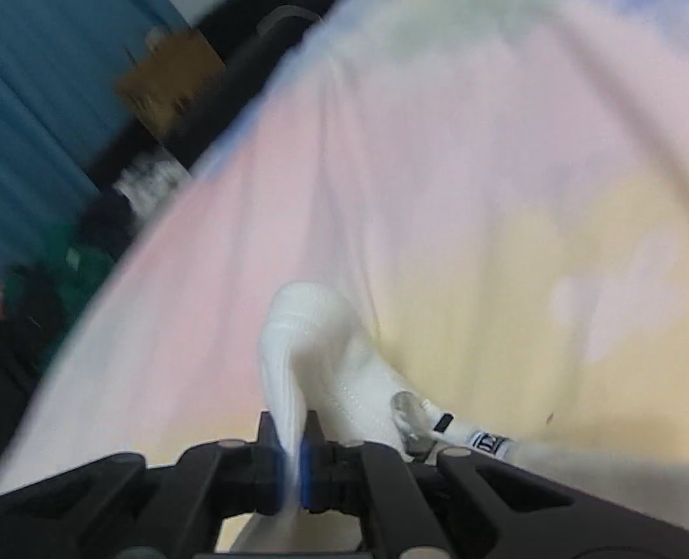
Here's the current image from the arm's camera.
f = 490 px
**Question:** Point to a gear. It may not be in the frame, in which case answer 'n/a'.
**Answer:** n/a

**Question:** Can the camera see the pastel bedsheet right now? Write 1 for yes and 0 for no.
**Answer:** 1

